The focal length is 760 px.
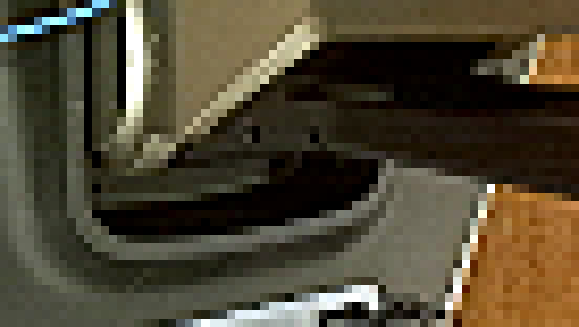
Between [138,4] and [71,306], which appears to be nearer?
[138,4]

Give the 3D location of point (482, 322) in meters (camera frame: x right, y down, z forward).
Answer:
(0.242, 0.206, 1.095)

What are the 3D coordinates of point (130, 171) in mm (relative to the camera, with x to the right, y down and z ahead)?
(-76, 4, 359)

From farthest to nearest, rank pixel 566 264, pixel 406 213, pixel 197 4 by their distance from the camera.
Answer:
pixel 566 264
pixel 406 213
pixel 197 4

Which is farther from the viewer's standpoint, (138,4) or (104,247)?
(104,247)

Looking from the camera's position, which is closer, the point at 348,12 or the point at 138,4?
the point at 348,12

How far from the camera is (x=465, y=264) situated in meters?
0.576

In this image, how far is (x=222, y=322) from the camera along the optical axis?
46.3cm

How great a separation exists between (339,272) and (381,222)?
0.045 metres

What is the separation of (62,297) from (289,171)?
171 millimetres

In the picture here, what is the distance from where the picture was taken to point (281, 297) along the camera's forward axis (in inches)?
19.26

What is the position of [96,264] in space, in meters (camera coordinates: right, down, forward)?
(-0.105, 0.056, 0.409)

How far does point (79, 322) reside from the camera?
0.412m

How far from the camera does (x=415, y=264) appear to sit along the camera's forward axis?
0.551m

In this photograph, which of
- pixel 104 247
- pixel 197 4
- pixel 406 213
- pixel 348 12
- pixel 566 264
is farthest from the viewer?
pixel 566 264

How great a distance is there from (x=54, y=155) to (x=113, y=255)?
6.0cm

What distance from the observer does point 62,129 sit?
1.180 ft

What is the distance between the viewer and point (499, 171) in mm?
240

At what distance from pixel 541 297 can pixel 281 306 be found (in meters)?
0.745

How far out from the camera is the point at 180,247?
400 millimetres

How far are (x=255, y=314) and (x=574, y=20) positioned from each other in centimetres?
32.2

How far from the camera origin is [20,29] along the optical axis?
0.320 meters

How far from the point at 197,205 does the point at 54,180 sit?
10.2cm
